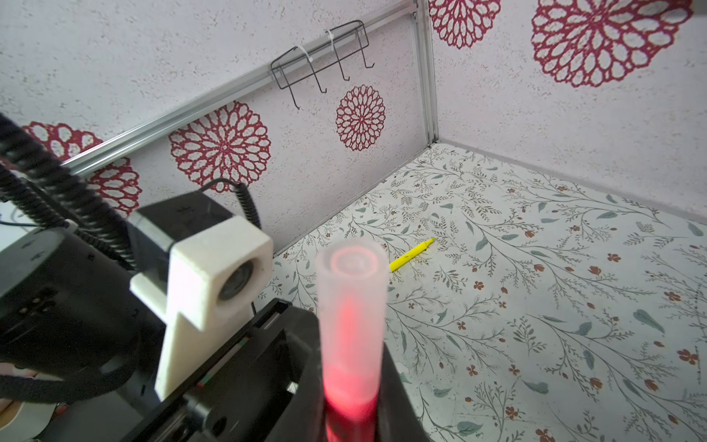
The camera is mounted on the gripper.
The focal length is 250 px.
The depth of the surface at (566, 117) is 52.1 cm.
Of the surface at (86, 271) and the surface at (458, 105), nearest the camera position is the surface at (86, 271).
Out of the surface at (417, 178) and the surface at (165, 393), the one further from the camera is the surface at (417, 178).
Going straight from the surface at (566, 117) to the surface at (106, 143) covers 90.4 cm.
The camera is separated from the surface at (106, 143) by 44.7 cm.
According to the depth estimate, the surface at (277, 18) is 52.1 cm from the camera.
